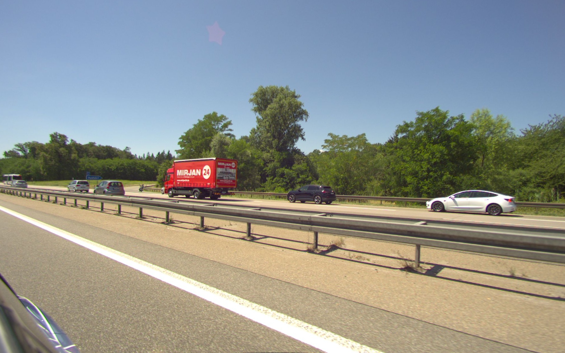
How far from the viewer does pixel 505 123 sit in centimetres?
2455

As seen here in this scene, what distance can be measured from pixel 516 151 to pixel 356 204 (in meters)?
13.2

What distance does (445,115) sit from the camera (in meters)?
25.4

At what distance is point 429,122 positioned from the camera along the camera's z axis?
25.8 meters

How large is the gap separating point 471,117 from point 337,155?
12.7 metres

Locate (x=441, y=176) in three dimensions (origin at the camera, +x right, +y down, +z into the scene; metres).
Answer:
(14.09, 0.07, 25.33)

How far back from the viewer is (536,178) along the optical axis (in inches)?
1687

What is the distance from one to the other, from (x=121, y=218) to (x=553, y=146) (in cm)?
5580

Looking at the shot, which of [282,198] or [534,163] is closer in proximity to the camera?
[282,198]

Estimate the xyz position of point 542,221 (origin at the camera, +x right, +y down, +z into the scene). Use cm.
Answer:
(1258, 213, 1397)

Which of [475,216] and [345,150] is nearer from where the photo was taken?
[475,216]

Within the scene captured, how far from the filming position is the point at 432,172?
25889mm

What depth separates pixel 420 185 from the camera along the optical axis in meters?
25.8

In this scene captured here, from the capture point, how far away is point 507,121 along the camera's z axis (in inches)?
940

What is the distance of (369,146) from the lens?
30.1 metres

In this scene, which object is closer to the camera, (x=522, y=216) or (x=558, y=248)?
(x=558, y=248)

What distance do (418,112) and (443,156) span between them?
4943 mm

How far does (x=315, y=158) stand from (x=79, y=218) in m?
27.2

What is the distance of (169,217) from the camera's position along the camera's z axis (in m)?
12.1

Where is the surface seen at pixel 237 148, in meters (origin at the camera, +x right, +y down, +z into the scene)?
(-6.16, -4.02, 45.09)

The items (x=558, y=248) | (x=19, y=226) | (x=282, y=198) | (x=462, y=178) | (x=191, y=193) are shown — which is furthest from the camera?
(x=282, y=198)

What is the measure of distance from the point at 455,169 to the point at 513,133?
5.14 meters

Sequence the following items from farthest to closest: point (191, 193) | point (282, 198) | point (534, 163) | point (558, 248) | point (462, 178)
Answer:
point (534, 163)
point (282, 198)
point (191, 193)
point (462, 178)
point (558, 248)
